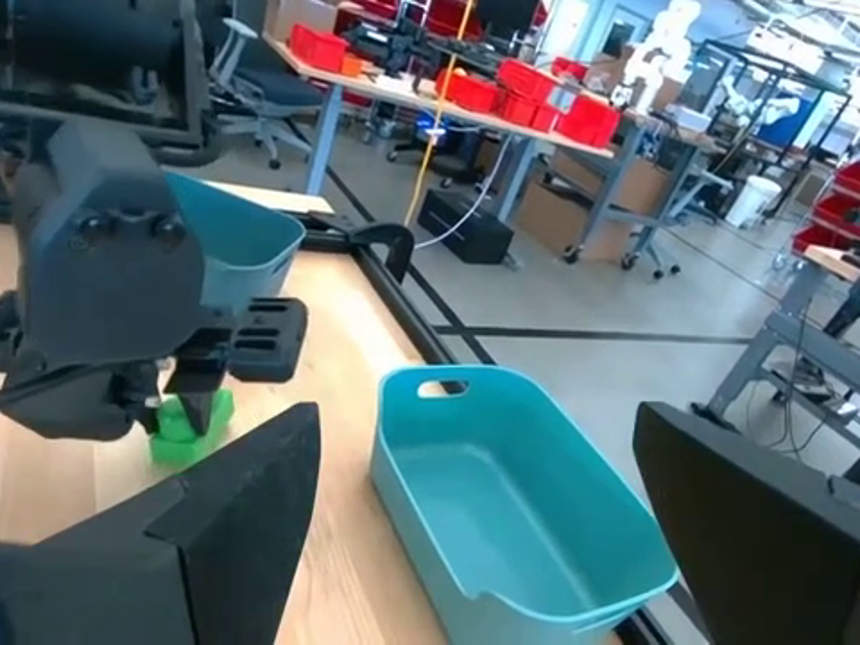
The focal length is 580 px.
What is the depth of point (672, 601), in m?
1.55
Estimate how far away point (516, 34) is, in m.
3.72
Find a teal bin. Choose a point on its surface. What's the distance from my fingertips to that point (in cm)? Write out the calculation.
Where the fingertips would meet: pixel (478, 423), depth ≈ 10.9 cm
Teal bin: pixel (529, 531), depth ≈ 42.4 cm
Forward = object depth − fingertip depth = 42.4 − 10.9 = 31.5 cm
Right of the fingertips ≈ 6.8 cm
Down from the fingertips ≈ 13.3 cm
Distance = √(forward² + right² + down²) = √(31.5² + 6.8² + 13.3²) = 34.9 cm
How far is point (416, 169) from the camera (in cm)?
435.8
